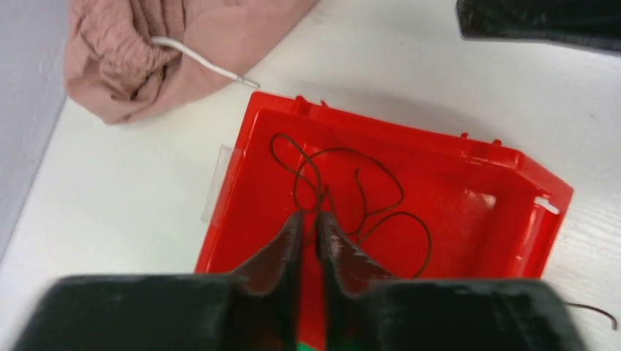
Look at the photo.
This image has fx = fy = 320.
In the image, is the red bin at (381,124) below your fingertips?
No
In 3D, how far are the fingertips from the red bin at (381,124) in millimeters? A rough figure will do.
Around 57 millimeters
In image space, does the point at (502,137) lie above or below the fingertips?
Above
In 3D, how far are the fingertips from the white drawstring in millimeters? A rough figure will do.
Around 178 millimeters
